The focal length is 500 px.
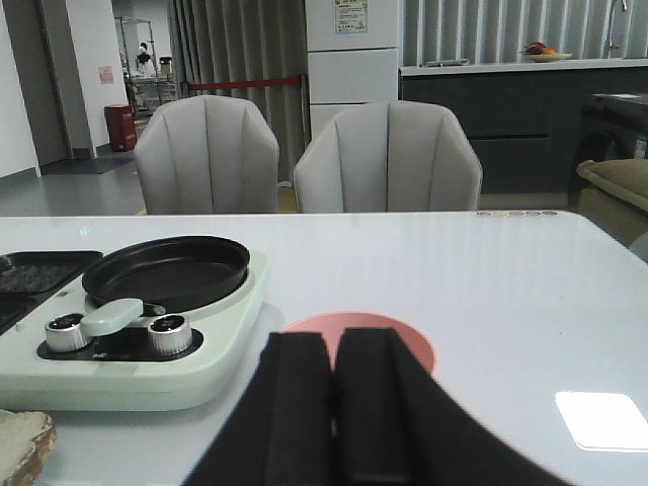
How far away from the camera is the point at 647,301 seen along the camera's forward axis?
1.808ft

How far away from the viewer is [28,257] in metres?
0.617

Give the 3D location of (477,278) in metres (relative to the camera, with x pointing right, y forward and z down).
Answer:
(0.197, 0.632, 0.060)

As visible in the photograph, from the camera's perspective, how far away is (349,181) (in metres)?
1.358

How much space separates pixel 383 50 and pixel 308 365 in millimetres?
3223

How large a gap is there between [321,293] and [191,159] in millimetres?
1315

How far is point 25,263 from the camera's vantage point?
606 mm

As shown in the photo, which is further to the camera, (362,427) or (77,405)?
(77,405)

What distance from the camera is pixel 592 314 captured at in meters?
0.537

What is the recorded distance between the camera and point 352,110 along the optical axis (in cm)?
136.9

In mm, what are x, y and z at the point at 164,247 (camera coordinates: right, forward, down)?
(-182, 580, 19)

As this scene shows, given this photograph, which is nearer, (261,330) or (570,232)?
(261,330)

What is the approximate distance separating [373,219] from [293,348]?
78.6 cm

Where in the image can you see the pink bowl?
(356,320)

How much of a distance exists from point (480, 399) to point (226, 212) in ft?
5.045

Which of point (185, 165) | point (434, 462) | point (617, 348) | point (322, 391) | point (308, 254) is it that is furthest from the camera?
point (185, 165)

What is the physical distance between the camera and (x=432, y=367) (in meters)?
0.359

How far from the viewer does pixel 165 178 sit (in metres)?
1.740
